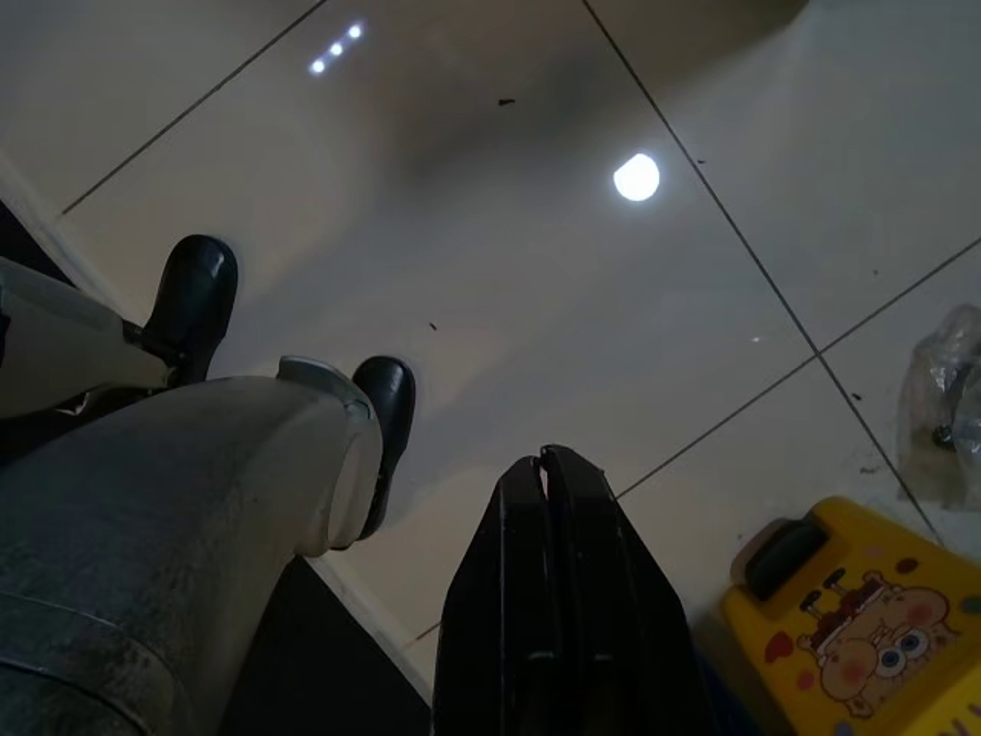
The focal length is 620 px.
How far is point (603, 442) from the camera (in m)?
0.664
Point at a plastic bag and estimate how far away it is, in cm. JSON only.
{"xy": [941, 387], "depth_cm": 64.2}
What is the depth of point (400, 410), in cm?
63.0
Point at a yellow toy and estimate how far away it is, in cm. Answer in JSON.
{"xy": [853, 614], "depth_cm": 53.3}
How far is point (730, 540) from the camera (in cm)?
67.7
